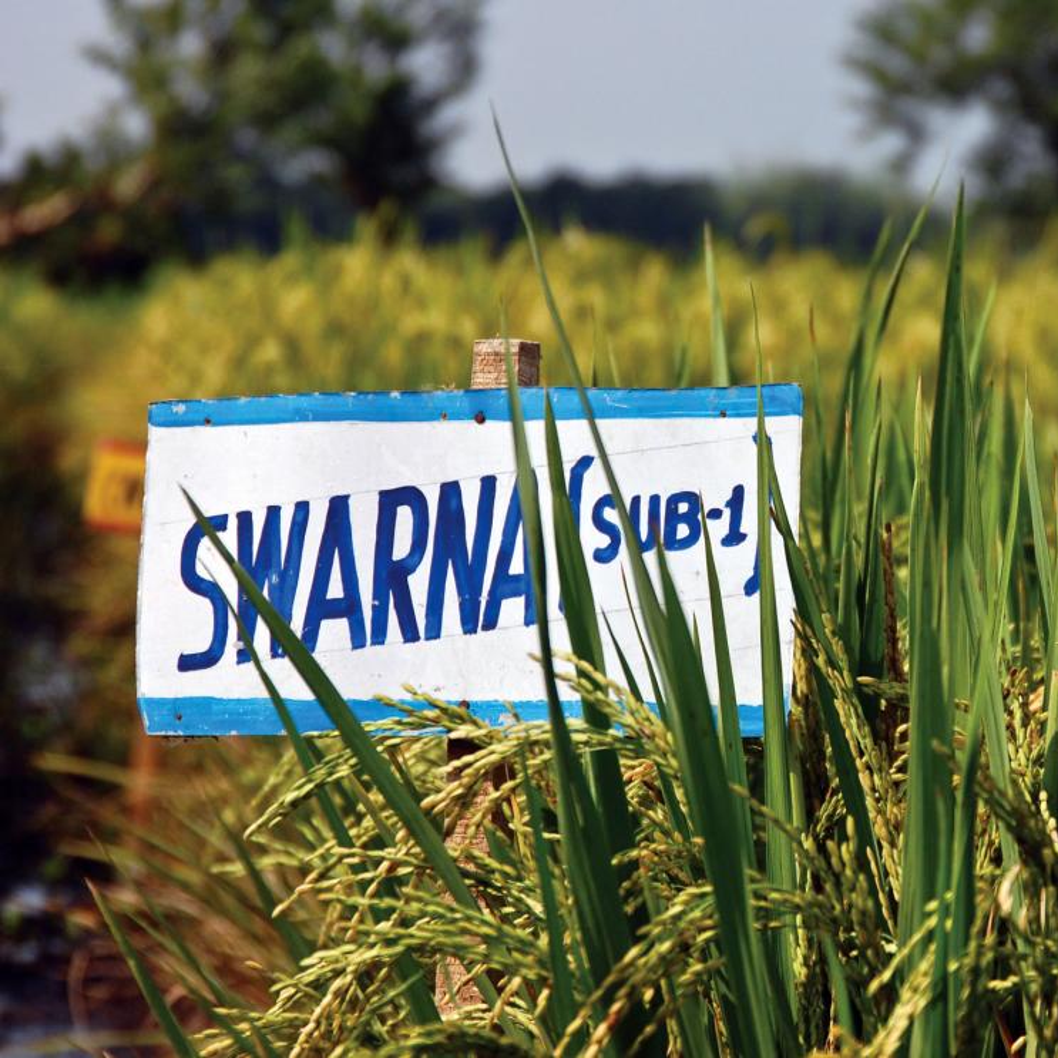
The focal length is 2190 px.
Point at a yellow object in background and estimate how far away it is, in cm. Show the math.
Location: (114, 486)
Edge pixels: (108, 531), (121, 440)
Size in the image = √((121 − 108)² + (531 − 440)²) = 92 px
Real size ≈ 17.0 cm
Distance = focal length × real size / size in the image = 2190 × 17.0 / 92 = 404.7 cm
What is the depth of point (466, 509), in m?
2.492
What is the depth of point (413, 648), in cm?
247.1
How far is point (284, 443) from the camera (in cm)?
253.5
